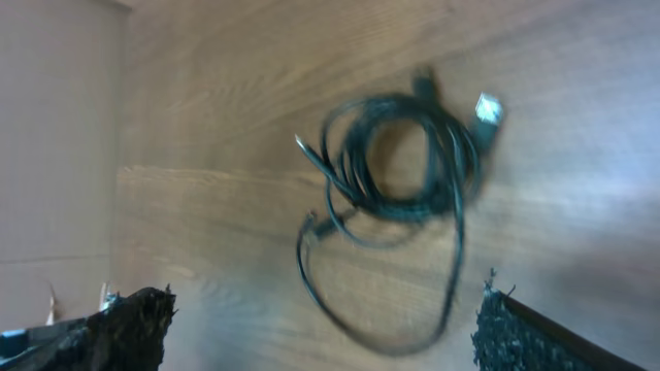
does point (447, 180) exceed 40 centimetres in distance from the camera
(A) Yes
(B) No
(B) No

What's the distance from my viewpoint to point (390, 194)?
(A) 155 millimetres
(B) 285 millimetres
(B) 285 millimetres

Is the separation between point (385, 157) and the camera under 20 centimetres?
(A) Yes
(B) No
(B) No

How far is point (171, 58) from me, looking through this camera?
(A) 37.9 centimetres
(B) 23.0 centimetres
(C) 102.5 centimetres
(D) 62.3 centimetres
(D) 62.3 centimetres

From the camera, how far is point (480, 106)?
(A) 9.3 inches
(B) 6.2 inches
(A) 9.3 inches

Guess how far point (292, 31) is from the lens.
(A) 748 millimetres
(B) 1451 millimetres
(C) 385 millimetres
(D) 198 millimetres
(C) 385 millimetres

